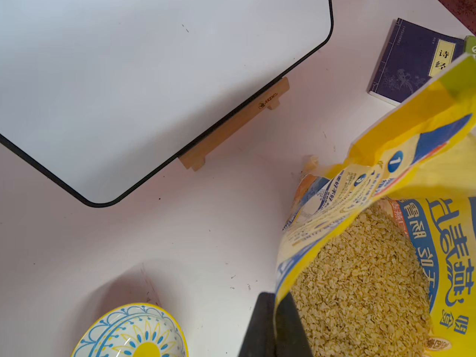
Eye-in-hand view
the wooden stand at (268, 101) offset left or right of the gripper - left: 0.9 centimetres
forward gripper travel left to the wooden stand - 30.7 centimetres
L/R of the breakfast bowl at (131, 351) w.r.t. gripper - left
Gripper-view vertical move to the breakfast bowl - down
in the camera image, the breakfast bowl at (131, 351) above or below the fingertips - below
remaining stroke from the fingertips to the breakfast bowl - 10.7 centimetres
